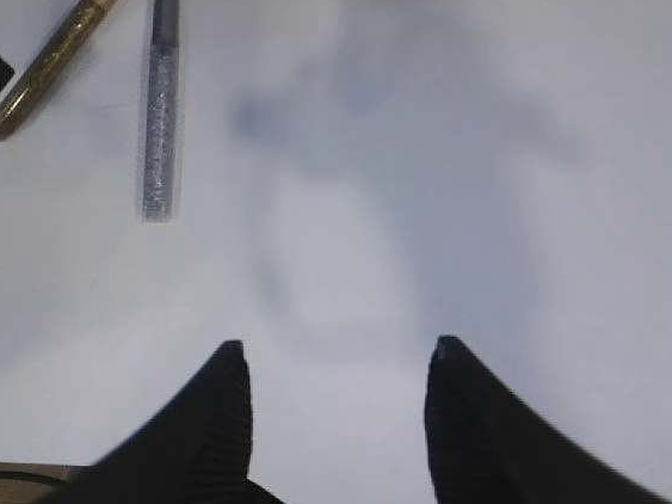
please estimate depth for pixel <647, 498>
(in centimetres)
Around 6.8 cm.
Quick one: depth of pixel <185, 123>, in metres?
Around 0.336 m.
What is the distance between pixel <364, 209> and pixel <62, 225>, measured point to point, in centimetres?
Around 17.7 cm.
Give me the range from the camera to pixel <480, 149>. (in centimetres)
Around 32.3 cm.
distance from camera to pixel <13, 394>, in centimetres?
Around 35.5 cm.
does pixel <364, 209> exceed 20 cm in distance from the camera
Yes.
